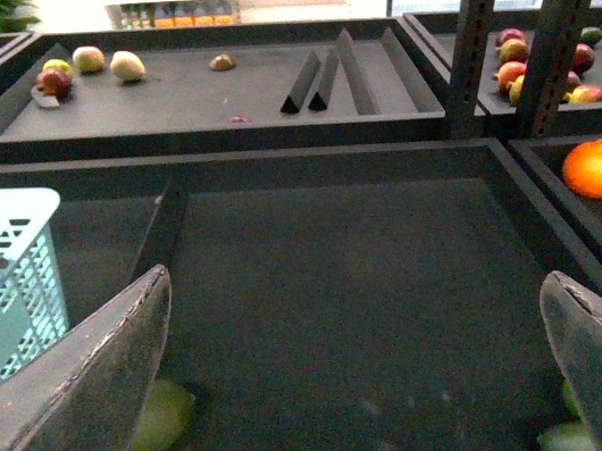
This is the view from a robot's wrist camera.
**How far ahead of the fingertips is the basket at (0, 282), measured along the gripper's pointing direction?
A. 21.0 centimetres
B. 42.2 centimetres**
A.

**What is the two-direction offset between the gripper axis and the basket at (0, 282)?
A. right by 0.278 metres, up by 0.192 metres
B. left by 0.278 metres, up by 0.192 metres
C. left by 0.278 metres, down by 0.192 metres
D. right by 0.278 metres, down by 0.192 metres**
C.

